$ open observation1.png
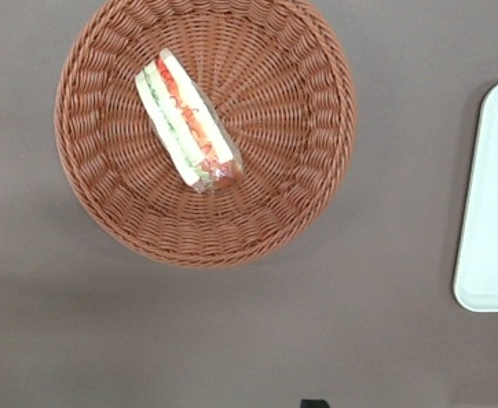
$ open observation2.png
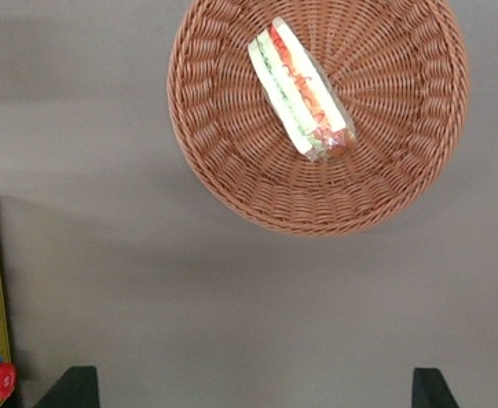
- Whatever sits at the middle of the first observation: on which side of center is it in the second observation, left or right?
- right
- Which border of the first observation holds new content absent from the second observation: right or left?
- right
